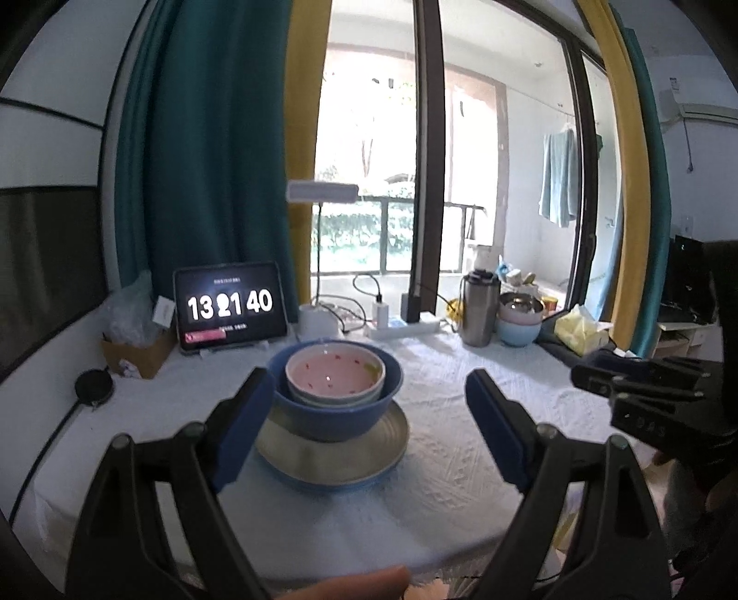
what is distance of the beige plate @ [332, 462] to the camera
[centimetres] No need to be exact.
About 29 centimetres from the camera.
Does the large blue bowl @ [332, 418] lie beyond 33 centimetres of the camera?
Nope
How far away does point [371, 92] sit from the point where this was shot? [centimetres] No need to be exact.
Looks like 182 centimetres.
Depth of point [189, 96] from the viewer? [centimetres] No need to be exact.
Looks like 41 centimetres.
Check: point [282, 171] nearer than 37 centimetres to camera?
Nope
